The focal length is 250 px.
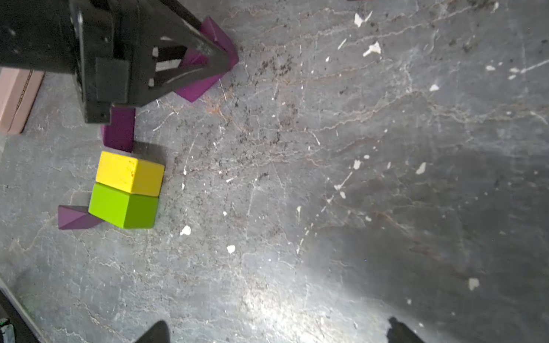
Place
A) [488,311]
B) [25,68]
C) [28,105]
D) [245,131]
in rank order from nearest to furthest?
[488,311], [25,68], [245,131], [28,105]

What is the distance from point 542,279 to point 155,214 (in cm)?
27.8

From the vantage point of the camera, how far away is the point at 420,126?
14.9 centimetres

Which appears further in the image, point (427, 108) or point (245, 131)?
point (245, 131)

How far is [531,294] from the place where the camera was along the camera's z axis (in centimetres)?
11.3

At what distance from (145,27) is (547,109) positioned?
21.9 centimetres

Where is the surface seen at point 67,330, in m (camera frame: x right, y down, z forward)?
(-0.243, 0.175, 0.290)

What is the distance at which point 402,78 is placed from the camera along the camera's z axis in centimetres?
15.9

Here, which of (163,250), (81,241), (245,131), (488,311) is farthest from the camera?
(81,241)

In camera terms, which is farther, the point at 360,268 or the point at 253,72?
the point at 253,72

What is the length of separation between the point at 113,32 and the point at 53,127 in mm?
338

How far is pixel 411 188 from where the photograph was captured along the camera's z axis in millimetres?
146

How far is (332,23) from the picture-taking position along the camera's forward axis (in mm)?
189

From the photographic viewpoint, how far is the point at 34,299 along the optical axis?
33.8 centimetres

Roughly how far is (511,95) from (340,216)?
110 millimetres

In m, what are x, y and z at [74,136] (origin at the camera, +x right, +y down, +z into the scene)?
(-0.267, -0.042, 0.347)

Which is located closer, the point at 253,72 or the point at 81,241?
the point at 253,72

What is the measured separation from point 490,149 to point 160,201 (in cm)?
25.8

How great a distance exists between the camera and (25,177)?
15.91 inches

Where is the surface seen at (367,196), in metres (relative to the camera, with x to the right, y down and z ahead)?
(0.059, 0.015, 0.157)

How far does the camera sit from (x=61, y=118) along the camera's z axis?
0.372 meters

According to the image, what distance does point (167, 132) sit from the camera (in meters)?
0.257

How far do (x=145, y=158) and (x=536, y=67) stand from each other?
0.306 m
